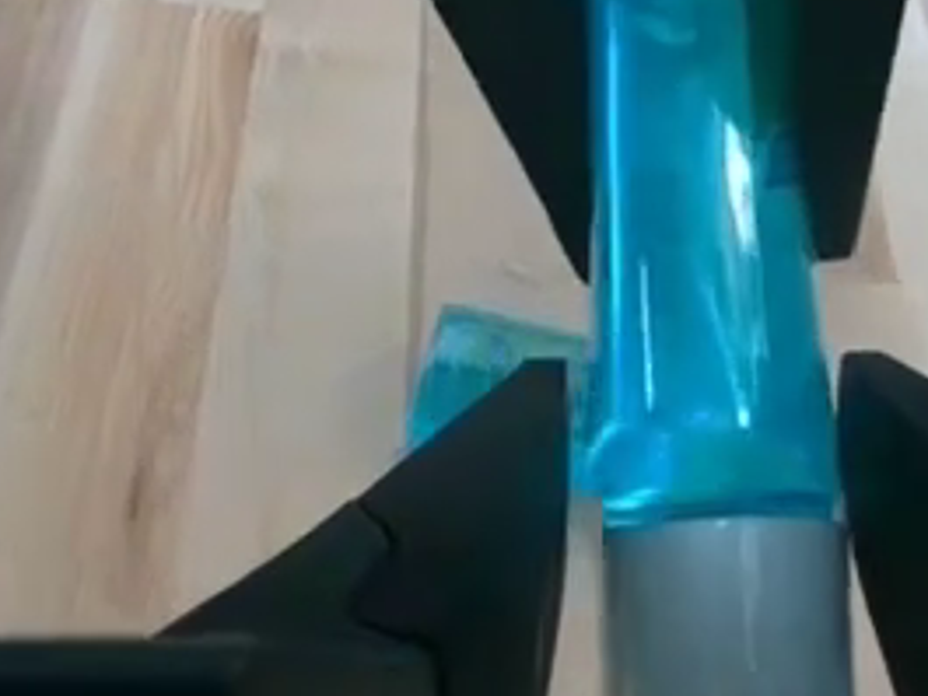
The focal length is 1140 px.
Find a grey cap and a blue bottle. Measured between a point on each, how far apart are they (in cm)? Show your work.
Grey cap: at (730, 585), depth: about 8.6 cm
Blue bottle: at (709, 424), depth: about 9.1 cm
Gap across the image: about 1.1 cm
Depth gap = 9.1 - 8.6 = 0.5 cm
Straight-line distance = sqrt(gap across the image^2 + depth gap^2) = sqrt(1.1^2 + 0.5^2) = 1.2 cm
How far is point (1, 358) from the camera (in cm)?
23.9
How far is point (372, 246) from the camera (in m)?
0.278
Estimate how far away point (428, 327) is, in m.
0.269
